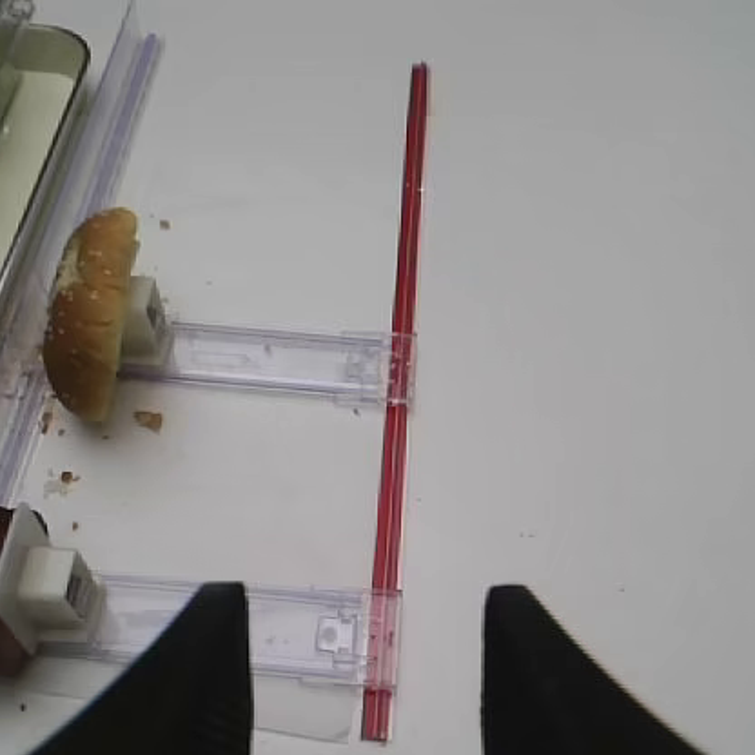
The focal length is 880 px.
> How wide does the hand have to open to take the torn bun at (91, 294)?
About 29 mm.
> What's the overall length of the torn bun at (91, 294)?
About 82 mm.
